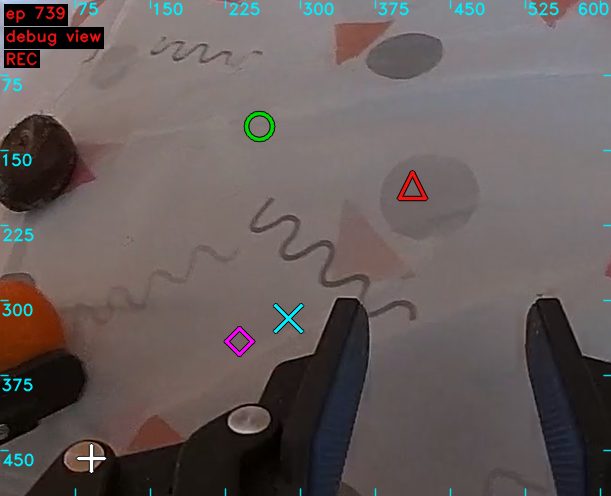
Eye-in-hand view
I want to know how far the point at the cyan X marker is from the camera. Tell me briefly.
The camera is 17 centimetres from the point at the cyan X marker.
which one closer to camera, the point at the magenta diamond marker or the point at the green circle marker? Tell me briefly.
It looks like the point at the magenta diamond marker is nearer.
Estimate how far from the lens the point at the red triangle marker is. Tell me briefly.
The point at the red triangle marker sits about 18 centimetres away.
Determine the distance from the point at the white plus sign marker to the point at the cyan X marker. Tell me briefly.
My estimate is 9 centimetres.
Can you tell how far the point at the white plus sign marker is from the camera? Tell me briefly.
Looks like 8 centimetres.
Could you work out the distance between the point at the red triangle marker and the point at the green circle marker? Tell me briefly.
Around 7 centimetres.
